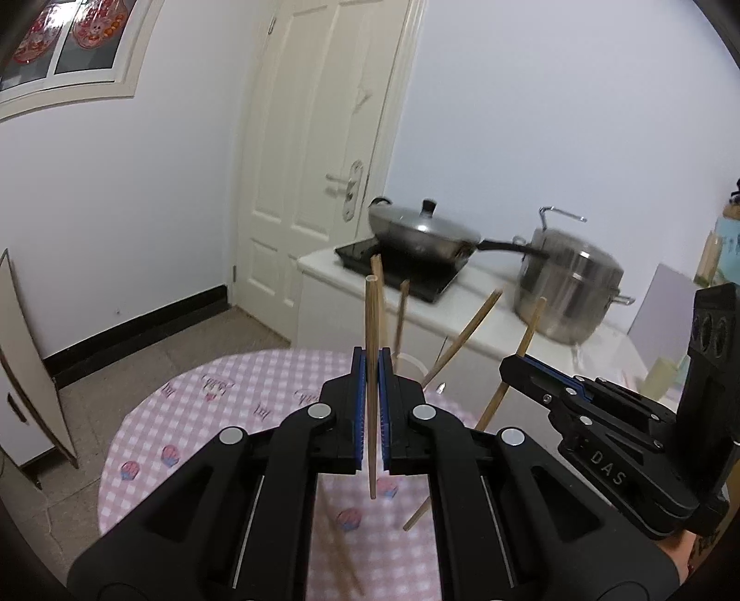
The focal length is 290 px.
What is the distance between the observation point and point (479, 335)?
1.777ft

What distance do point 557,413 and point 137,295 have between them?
5.604ft

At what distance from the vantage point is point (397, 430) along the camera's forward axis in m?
0.07

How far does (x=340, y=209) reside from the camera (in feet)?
3.80

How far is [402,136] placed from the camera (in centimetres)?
94.5

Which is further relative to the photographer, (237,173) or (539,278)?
(237,173)

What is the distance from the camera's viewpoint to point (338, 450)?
0.220 ft

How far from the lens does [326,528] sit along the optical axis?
22.3 cm

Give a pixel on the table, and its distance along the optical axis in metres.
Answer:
(241,383), 0.389 metres

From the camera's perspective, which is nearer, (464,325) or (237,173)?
(464,325)

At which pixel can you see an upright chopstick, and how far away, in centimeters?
[372,370], 11.1 centimeters

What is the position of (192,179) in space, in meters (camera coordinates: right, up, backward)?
(-0.954, 0.566, -1.228)

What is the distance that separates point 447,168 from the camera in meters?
0.90

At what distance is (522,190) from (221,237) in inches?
62.63

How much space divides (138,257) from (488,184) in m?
1.61

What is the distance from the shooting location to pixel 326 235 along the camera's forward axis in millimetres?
1233

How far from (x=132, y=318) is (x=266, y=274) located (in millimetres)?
847

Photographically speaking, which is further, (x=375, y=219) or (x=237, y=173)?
(x=237, y=173)

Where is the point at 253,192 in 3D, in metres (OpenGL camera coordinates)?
(-0.634, 0.498, -1.384)
